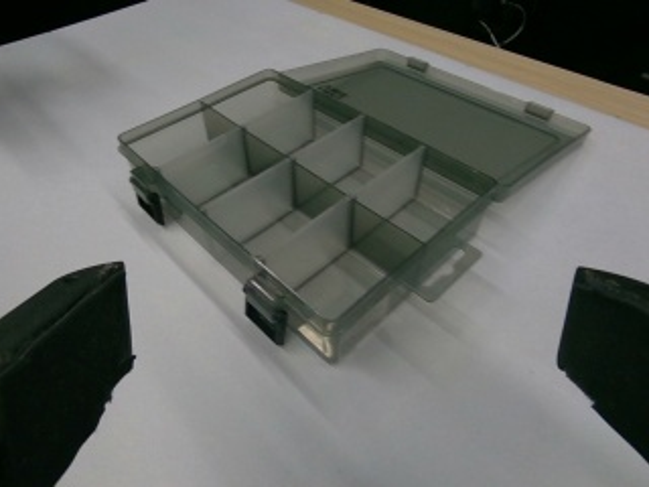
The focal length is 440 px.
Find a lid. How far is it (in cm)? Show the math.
Location: (491, 130)
Edges: (325, 60), (542, 162)
Apparent size = √((542 − 325)² + (162 − 60)²) = 240 px
True size ≈ 19.5 cm
Depth = focal length × true size ÷ apparent size = 440 × 19.5 ÷ 240 = 35.8 cm
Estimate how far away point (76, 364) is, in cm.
7.1
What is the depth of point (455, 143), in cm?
32.6
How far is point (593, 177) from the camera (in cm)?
29.5
